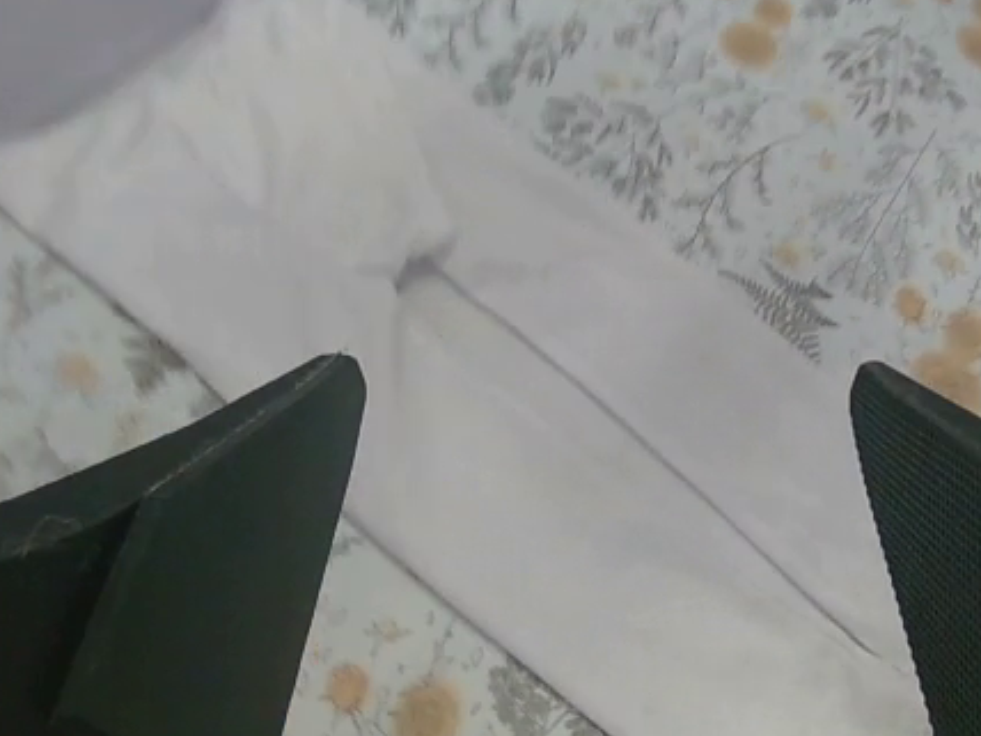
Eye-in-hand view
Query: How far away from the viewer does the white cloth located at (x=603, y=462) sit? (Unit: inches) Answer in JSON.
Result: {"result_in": 18.5}
